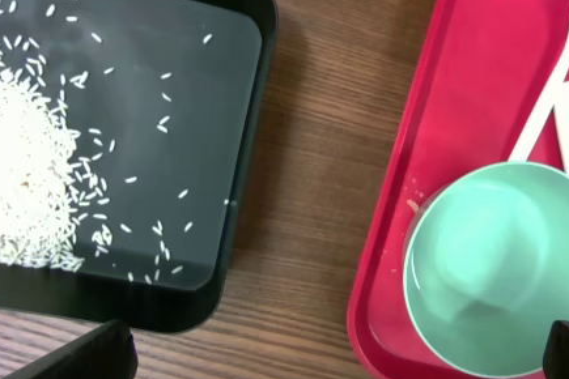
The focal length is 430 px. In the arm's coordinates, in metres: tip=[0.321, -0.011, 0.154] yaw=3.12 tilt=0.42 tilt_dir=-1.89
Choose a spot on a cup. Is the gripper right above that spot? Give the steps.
Cup: at (509, 255)
Where the gripper would land: (307, 231)
Offset right in the image ≈ 0.128 m
Offset up in the image ≈ -0.016 m
Image right, in the arm's axes = (cos(yaw), sin(yaw)) = (cos(3.12), sin(3.12)) = (-1.000, 0.022)
Image up, in the arm's axes = (-sin(yaw), cos(yaw)) = (-0.022, -1.000)
Move = offset right × image right + offset up × image up = 0.128 × (-1.000, 0.022) + (-0.016) × (-0.022, -1.000) = (-0.128, 0.019) m
Target = tip + move = (0.321, -0.011) + (-0.128, 0.019) = (0.193, 0.008) m
Distance to move = √((-0.128)² + 0.019²) = 0.129 m
Lined up (within 0.02 m)? 0.129 ≥ 0.02, so no
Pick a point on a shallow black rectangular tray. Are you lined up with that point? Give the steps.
Shallow black rectangular tray: at (94, 296)
Where the gripper would land: (307, 231)
Offset right in the image ≈ -0.117 m
Offset up in the image ≈ -0.032 m
Image right, in the arm's axes = (cos(yaw), sin(yaw)) = (cos(3.12), sin(3.12)) = (-1.000, 0.022)
Image up, in the arm's axes = (-sin(yaw), cos(yaw)) = (-0.022, -1.000)
Move = offset right × image right + offset up × image up = -0.117 × (-1.000, 0.022) + (-0.032) × (-0.022, -1.000) = (0.118, 0.029) m
Target = tip + move = (0.321, -0.011) + (0.118, 0.029) = (0.439, 0.018) m
Distance to move = √(0.118² + 0.029²) = 0.122 m
Lined up (within 0.02 m)? 0.122 ≥ 0.02, so no
